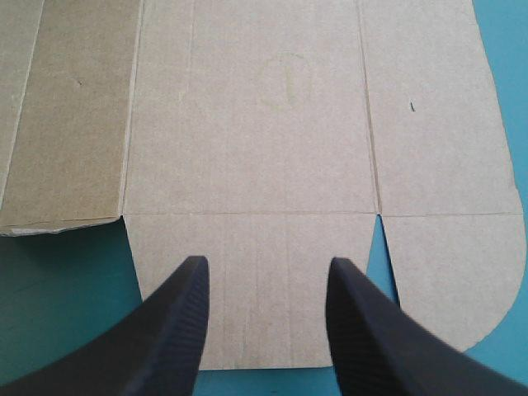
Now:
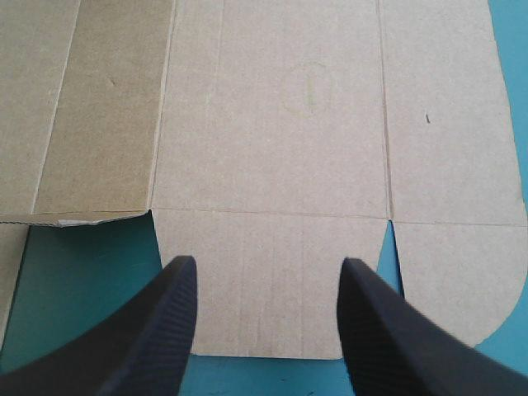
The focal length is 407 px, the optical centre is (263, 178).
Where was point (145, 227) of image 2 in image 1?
[117, 234]
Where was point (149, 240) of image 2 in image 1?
[123, 249]
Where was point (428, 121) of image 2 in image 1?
[413, 109]
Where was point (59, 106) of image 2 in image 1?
[22, 110]
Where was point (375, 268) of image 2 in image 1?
[365, 266]
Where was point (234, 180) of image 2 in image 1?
[212, 180]
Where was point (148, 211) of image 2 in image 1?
[120, 217]
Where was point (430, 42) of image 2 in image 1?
[410, 28]
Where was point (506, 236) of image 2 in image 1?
[500, 225]
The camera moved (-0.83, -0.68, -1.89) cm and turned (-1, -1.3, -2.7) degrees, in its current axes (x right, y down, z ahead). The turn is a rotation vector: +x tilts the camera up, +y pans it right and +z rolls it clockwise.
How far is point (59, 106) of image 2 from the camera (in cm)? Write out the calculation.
Same point in image 1: (22, 110)
Lens distortion: small
Corrected for the turn = (22, 110) rotated by (1, 1.3, 2.7) degrees = (37, 93)
Disparity in x = 37 - 59 = -22 px
Pixels from centre = 37 - 263 = -226 px
Depth = (focal length * move right - pixels from centre * move ahead) / disparity = (407 * (-0.83) - (-226) * (-1.89)) / (-22) = (-337.81 - 427.14) / (-22) = -764.95 / (-22) = 34.8 cm
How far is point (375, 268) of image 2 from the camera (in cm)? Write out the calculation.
Same point in image 1: (365, 266)
Lens distortion: small
Corrected for the turn = (365, 266) rotated by (1, 1.3, 2.7) degrees = (370, 264)
Disparity in x = 370 - 375 = -5 px, too small to triangulate
Depth ≈ 29.8 cm
